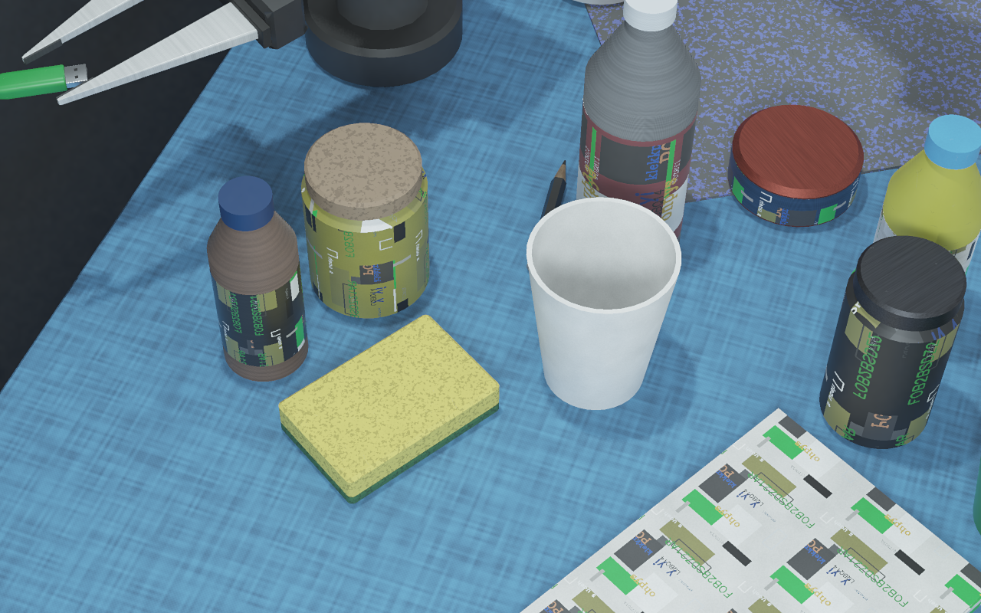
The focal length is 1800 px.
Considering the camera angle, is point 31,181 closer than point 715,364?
No

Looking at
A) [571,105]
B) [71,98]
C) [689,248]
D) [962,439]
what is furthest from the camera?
[571,105]

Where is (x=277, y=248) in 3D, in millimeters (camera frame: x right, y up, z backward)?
(-120, 32, -1013)

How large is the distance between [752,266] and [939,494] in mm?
196

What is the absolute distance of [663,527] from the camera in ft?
3.311

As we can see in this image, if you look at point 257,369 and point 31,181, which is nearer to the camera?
point 257,369

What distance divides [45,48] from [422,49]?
0.987 feet

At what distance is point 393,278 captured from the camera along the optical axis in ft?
3.568

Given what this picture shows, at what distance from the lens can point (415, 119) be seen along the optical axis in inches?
48.46

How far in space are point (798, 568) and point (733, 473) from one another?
0.070 m

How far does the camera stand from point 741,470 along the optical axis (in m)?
1.035

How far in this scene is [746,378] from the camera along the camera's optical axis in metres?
1.091

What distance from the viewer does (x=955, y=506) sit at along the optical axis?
1.033m

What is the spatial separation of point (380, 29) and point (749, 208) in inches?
11.12

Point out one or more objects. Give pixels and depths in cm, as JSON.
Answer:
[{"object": "can", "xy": [795, 165], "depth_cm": 115.4}, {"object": "bottle", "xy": [641, 114], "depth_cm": 103.5}]

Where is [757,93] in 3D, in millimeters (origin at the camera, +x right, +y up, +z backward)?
(185, 148, -1247)

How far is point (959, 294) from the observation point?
3.187 feet

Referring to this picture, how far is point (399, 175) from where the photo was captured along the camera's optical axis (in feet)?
3.450
